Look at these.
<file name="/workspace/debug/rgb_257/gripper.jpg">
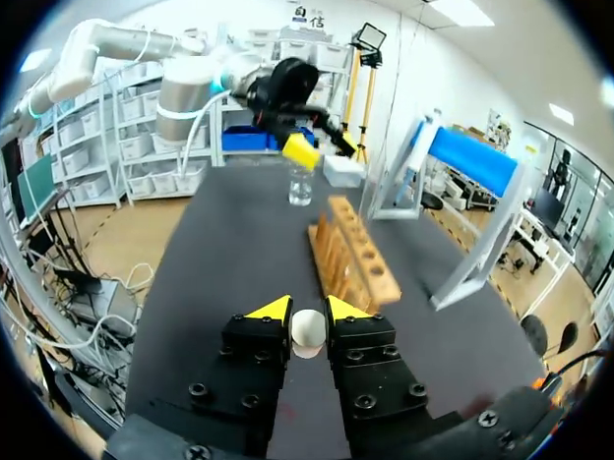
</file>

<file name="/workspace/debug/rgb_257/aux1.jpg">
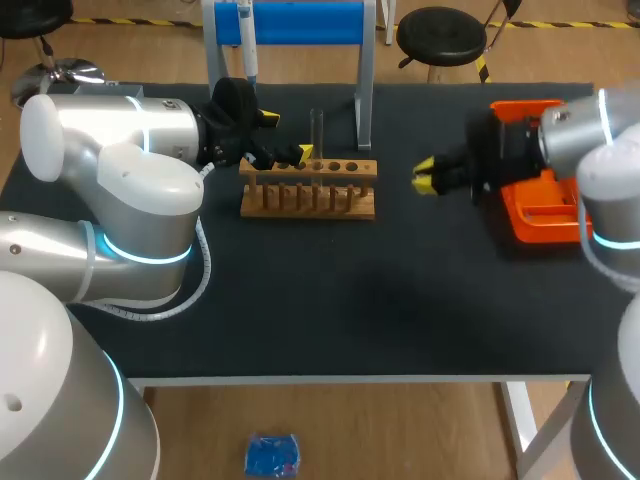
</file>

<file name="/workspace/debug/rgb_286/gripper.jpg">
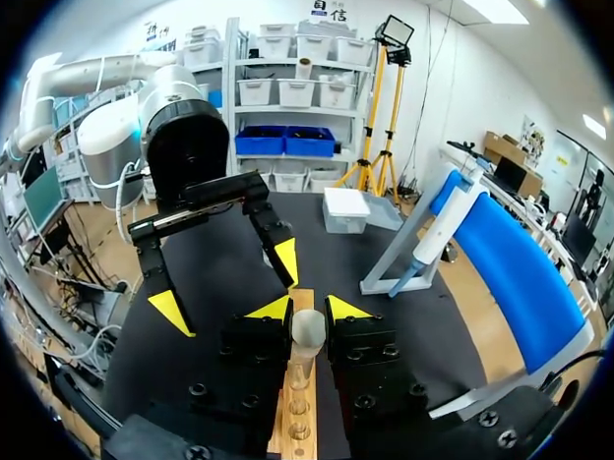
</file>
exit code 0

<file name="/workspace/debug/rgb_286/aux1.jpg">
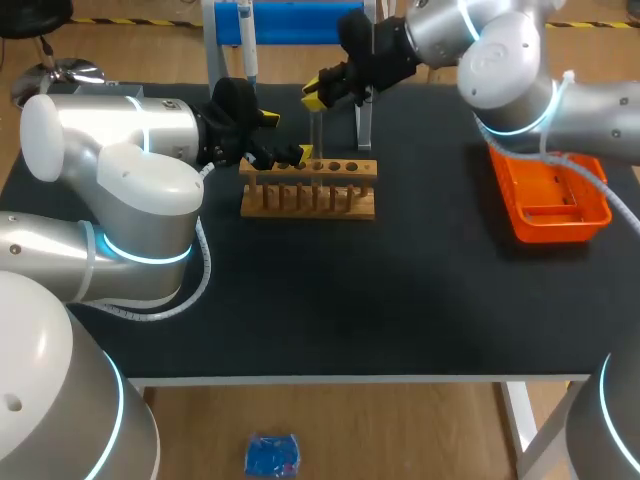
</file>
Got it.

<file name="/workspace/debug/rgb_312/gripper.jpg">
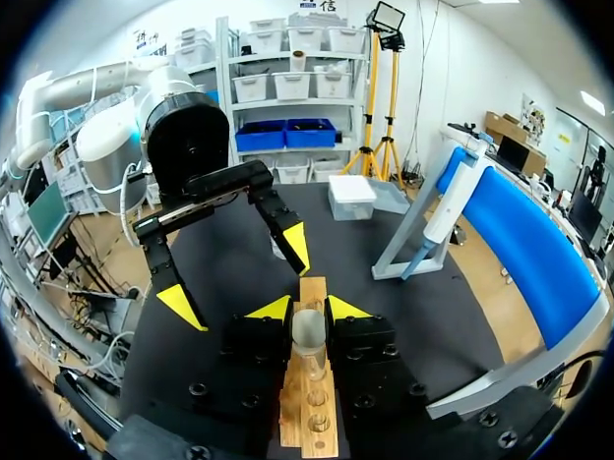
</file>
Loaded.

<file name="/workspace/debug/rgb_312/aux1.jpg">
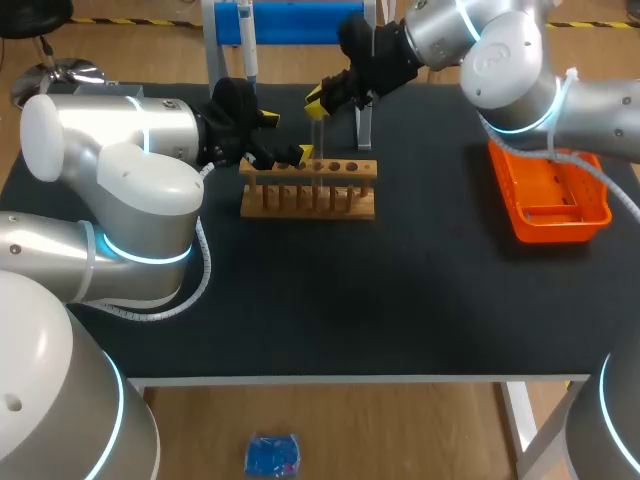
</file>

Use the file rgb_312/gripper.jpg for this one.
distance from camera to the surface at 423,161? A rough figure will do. About 8 ft.
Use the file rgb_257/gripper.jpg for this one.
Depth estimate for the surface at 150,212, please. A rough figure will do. About 6 ft.
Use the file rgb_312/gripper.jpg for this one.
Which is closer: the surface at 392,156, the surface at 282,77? The surface at 282,77.
